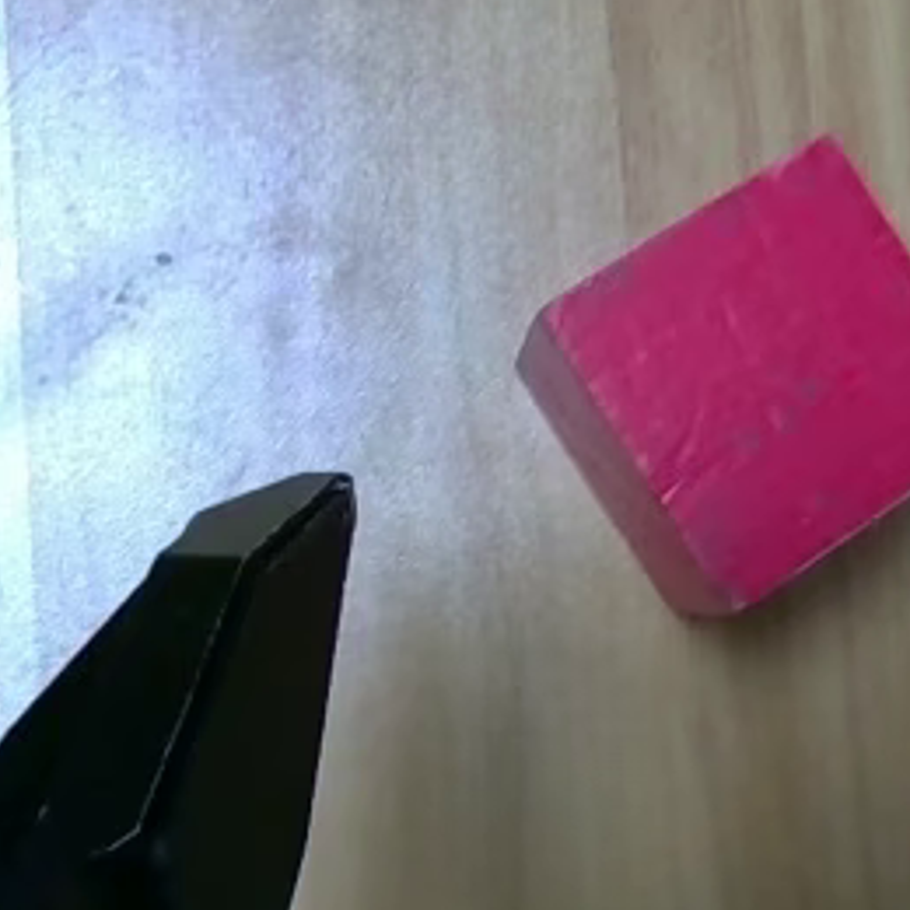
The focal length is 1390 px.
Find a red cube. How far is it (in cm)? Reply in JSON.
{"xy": [761, 376], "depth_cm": 15.1}
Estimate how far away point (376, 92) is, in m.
0.185
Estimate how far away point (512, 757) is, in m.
0.175
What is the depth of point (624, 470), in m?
0.156
